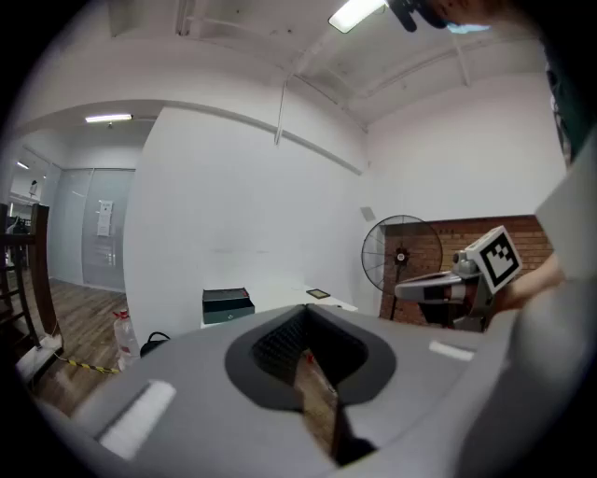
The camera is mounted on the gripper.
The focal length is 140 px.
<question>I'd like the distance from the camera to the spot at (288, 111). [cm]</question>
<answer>Roughly 116.1 centimeters.</answer>
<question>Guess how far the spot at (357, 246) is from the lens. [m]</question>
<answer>It's about 1.700 meters away.</answer>
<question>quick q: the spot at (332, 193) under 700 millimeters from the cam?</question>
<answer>No</answer>
